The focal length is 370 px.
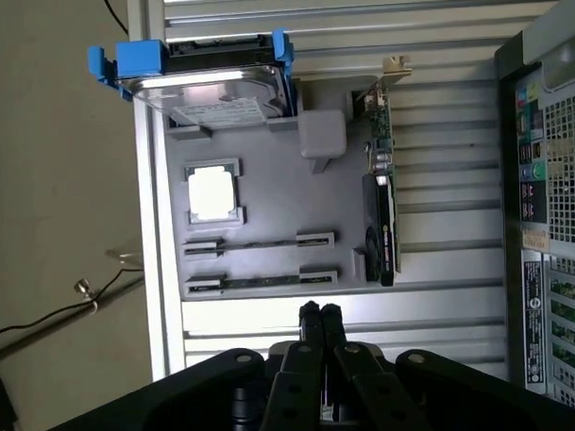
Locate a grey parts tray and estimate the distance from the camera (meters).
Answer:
(275,183), 0.364 meters

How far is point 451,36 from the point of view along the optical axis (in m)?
0.357

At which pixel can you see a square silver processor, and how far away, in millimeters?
(214,195), 355 millimeters

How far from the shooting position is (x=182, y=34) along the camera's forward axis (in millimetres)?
374

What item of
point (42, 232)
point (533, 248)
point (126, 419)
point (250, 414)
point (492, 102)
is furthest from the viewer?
point (42, 232)

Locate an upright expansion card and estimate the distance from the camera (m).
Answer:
(382,202), 0.288 m

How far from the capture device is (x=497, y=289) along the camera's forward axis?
0.364 m

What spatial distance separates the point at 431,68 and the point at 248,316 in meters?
0.307

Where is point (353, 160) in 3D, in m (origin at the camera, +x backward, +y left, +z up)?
(-0.356, -0.064, 0.053)

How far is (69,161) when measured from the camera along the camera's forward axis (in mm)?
1274

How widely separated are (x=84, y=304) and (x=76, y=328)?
0.872m

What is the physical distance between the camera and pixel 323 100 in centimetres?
35.8

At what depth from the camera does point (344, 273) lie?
362mm

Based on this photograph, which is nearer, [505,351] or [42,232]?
[505,351]

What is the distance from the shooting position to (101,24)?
49.38 inches

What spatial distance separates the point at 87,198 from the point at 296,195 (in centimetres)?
114.4

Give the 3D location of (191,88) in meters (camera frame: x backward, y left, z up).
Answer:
(-0.229, 0.059, 0.079)

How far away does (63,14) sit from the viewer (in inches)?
49.73

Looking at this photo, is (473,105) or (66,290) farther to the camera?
(66,290)

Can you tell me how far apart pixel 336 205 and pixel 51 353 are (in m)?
1.376
